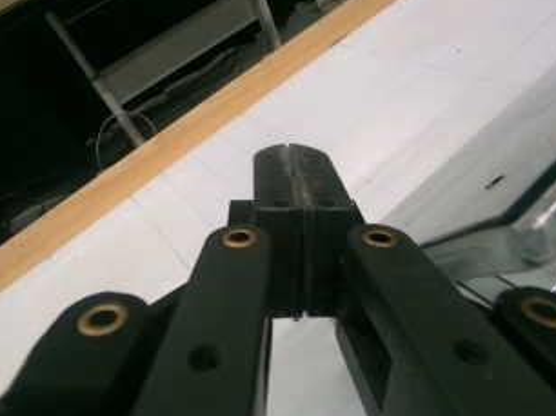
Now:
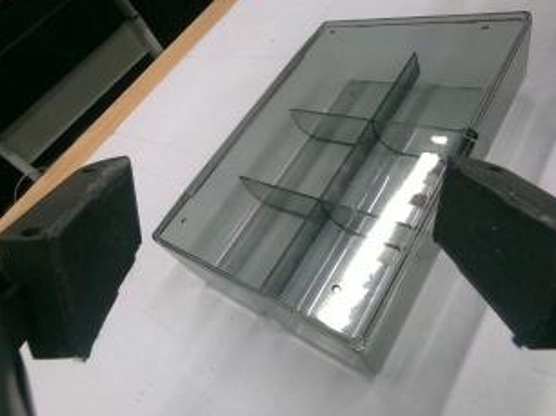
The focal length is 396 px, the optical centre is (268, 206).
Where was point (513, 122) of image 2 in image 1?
out of view
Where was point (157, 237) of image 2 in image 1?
hidden
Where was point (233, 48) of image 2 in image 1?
[402, 47]
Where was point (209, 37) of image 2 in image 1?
[370, 27]
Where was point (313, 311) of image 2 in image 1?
out of view
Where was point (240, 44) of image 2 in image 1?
[412, 45]
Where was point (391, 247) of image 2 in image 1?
out of view
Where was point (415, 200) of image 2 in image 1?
out of view
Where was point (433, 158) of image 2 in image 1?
out of view
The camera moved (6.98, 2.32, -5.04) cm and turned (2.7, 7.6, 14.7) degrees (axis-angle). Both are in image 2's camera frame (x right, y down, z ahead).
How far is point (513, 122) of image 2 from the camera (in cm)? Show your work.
Match in image 1: out of view, so can't triangulate
Depth ≈ 21.6 cm
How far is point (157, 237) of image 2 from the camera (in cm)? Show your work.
Match in image 1: hidden, so can't triangulate
Depth ≈ 20.5 cm
